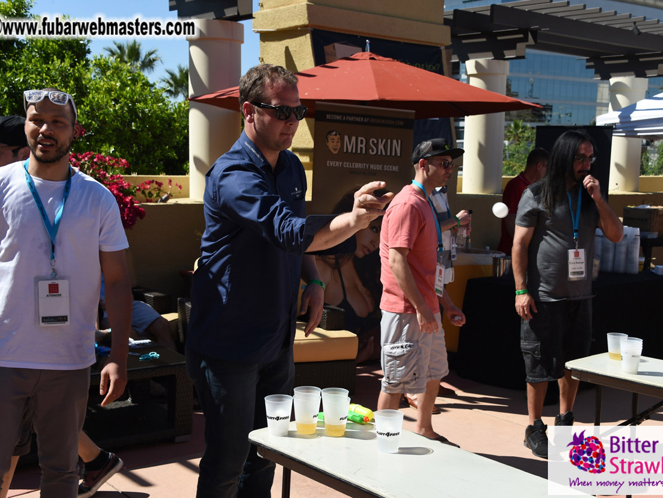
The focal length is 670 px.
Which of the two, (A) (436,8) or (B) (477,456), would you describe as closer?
(B) (477,456)

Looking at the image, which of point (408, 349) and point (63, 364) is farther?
point (408, 349)

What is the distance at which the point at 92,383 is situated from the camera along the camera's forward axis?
13.5 feet

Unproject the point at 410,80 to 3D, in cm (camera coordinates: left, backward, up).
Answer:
(-65, -547, 138)

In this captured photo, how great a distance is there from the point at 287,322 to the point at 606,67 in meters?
11.6

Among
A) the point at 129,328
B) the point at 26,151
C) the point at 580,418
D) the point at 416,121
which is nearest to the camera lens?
the point at 129,328

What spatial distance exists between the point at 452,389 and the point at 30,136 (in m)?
4.23

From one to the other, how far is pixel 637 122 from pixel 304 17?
359 cm

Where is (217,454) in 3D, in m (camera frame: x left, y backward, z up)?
(0.42, -2.51, -0.77)

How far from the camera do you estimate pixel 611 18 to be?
404 inches

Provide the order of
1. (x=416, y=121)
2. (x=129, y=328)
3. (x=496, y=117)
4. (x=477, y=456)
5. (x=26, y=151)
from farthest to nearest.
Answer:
1. (x=496, y=117)
2. (x=416, y=121)
3. (x=26, y=151)
4. (x=129, y=328)
5. (x=477, y=456)

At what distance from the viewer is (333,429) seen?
2.31m

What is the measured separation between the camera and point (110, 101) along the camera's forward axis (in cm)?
1679

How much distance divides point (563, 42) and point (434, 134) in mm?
4028

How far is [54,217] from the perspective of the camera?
2547 millimetres

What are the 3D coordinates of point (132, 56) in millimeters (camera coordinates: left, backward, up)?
(10402, -35308, 10065)

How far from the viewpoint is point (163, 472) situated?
158 inches

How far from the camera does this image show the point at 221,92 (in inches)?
227

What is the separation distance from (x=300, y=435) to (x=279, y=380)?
376 millimetres

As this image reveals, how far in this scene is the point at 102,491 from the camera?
3.74m

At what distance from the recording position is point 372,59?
5872mm

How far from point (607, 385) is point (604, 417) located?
2088 millimetres

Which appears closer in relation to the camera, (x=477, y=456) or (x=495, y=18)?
(x=477, y=456)
